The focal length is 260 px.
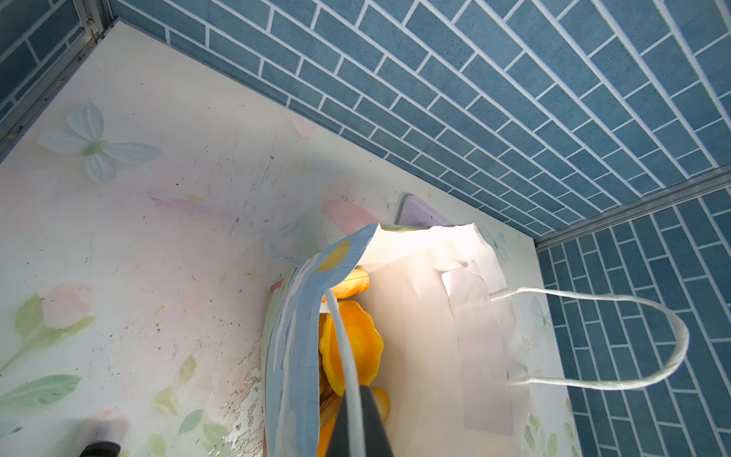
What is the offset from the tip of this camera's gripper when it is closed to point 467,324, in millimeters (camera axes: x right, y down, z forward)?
(97, 9, 127)

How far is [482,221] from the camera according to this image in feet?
2.383

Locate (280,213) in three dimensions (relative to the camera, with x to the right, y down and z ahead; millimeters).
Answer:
(-130, -58, 439)

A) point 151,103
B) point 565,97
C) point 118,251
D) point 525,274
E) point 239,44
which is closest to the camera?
point 118,251

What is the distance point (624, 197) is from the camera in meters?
0.682

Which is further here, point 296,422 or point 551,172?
point 551,172

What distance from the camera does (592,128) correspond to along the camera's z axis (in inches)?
20.50

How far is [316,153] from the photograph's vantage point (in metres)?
0.524

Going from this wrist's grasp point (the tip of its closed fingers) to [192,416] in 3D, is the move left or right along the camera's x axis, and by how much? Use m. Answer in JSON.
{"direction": "left", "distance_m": 0.191}

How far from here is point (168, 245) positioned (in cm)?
34.6

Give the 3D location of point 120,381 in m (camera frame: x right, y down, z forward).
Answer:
(-0.258, 0.134, 0.281)

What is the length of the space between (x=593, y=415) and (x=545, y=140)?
667mm

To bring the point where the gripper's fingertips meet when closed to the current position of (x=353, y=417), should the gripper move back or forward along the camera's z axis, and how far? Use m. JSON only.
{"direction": "back", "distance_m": 0.018}

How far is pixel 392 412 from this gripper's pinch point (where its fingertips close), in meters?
0.202

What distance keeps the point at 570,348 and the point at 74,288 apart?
3.557ft

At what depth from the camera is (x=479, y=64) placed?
435mm

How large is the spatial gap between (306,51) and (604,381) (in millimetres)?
999

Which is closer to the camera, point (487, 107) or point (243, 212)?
point (243, 212)

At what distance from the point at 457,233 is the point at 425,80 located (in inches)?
14.81

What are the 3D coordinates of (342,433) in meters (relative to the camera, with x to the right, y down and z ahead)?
(-0.004, 0.047, 0.071)

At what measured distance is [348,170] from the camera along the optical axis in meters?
0.543

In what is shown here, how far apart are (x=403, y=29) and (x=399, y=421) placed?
1.652 feet

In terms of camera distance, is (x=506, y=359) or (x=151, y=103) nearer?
(x=506, y=359)

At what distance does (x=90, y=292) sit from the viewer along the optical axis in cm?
29.4

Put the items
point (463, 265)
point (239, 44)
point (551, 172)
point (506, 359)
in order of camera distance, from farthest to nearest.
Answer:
point (551, 172) → point (239, 44) → point (463, 265) → point (506, 359)

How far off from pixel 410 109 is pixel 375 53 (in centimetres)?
12.1

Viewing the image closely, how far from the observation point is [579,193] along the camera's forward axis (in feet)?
2.245
